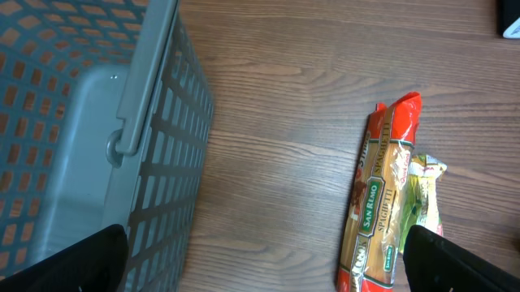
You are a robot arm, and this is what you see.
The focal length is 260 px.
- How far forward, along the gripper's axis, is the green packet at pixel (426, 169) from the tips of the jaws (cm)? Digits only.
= 22
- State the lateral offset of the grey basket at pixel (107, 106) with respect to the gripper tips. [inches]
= left by 10
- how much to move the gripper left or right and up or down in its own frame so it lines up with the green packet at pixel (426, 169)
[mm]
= right by 217, down by 106
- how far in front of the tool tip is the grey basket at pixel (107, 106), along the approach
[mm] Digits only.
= 357
